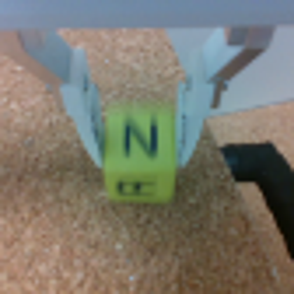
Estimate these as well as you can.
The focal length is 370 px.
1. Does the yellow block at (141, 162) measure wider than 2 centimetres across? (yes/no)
Yes
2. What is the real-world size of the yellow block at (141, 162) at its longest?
4.9 centimetres
